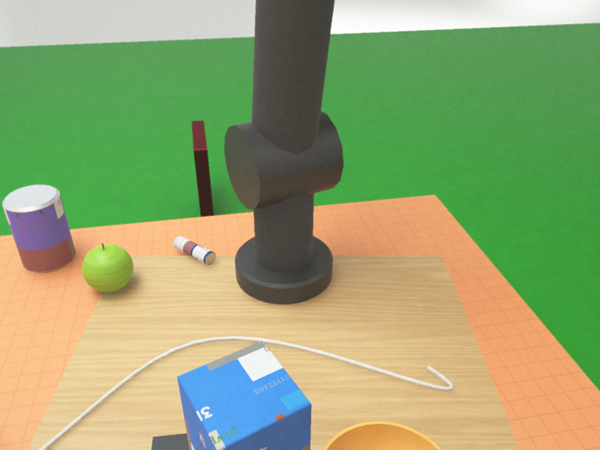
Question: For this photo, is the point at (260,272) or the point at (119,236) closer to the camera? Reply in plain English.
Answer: Going with the point at (260,272).

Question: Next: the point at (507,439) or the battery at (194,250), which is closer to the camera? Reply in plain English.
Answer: The nearer one is the point at (507,439).

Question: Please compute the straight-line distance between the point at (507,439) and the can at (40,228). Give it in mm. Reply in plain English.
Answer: 637 millimetres or so.

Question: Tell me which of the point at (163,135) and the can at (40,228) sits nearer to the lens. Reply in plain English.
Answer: The can at (40,228) is in front.

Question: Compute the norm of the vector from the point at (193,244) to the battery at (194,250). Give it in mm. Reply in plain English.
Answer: Straight line: 13 millimetres.

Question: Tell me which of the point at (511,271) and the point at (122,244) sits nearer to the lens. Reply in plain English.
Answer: That's the point at (122,244).

